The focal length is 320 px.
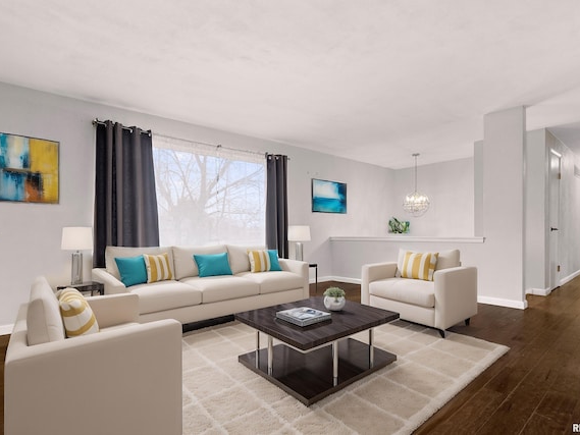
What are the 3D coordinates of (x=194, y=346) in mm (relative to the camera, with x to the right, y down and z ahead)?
(-865, 1166, 2884)

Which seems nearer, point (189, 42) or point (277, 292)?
point (189, 42)

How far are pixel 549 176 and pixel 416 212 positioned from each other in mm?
3039

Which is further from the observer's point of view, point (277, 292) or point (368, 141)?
point (368, 141)

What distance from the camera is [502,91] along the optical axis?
3.68 meters

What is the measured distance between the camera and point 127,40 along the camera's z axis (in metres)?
2.56

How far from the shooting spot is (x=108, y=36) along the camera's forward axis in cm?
250

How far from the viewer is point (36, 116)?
340cm

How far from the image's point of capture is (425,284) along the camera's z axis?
340cm

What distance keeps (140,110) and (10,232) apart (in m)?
2.00

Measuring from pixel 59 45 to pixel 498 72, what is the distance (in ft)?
13.1

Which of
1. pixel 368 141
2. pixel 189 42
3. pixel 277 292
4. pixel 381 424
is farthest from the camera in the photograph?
pixel 368 141

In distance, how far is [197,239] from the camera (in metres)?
4.66

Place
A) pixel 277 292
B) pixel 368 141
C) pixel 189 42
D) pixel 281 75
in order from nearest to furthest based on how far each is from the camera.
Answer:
pixel 189 42 → pixel 281 75 → pixel 277 292 → pixel 368 141

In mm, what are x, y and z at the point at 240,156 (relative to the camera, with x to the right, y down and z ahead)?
(-805, -980, 5159)

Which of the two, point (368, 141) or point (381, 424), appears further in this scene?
point (368, 141)

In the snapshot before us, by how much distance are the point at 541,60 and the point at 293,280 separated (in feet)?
11.0

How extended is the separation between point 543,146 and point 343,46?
13.6 feet

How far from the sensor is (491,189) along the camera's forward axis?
4.48m

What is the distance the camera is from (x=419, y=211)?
25.4ft

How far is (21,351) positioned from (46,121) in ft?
10.5

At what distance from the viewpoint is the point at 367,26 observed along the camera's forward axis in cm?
246

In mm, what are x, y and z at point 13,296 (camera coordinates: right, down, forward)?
(-2871, 826, 3264)
